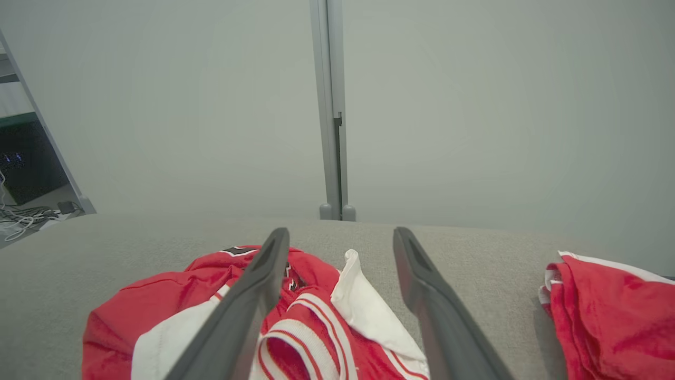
Compare the depth of pixel 592,237 and pixel 220,285. Which is farther?
Pixel 592,237, I'd say.
What's the range from the camera to pixel 132,354?
Depth: 0.194 m.
What is the depth value of pixel 523,243?
I'd estimate 0.384 m.
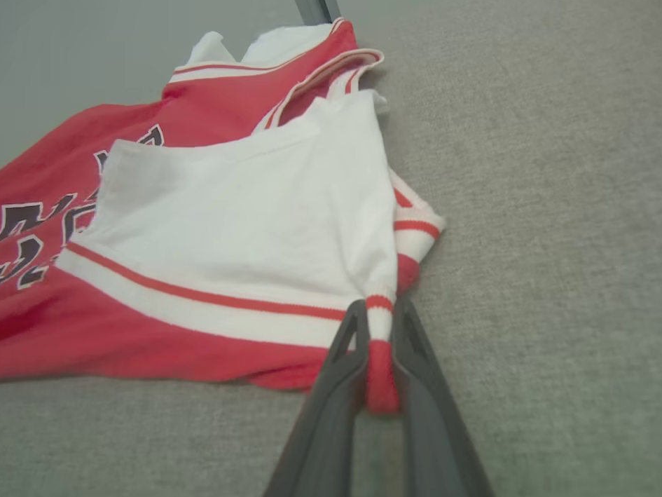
Compare the depth of pixel 483,57 and pixel 162,286. Which is farther?
Pixel 483,57, I'd say.
What's the range from the camera to pixel 631,219?
Depth: 0.091 m.
What is the depth value of pixel 660,168?
I'd estimate 0.097 m.
